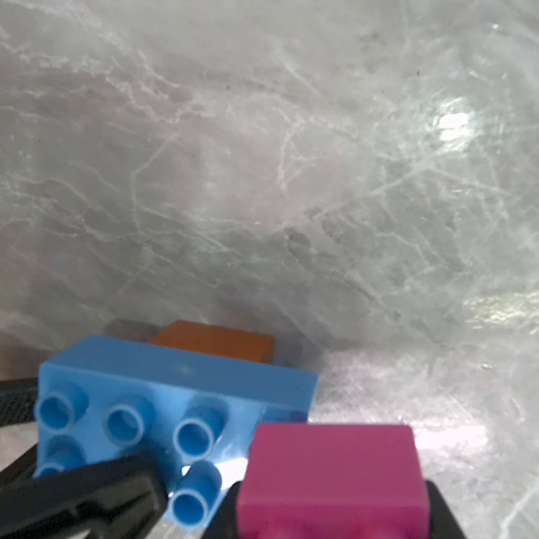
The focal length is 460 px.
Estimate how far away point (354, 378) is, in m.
0.140
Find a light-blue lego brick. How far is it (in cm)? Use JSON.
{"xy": [128, 397], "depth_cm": 10.4}
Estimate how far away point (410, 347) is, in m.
0.137
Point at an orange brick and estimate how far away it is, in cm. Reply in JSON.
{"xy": [192, 337], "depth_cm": 13.5}
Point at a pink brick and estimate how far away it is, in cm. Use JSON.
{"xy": [332, 513], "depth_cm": 7.4}
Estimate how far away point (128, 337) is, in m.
0.146
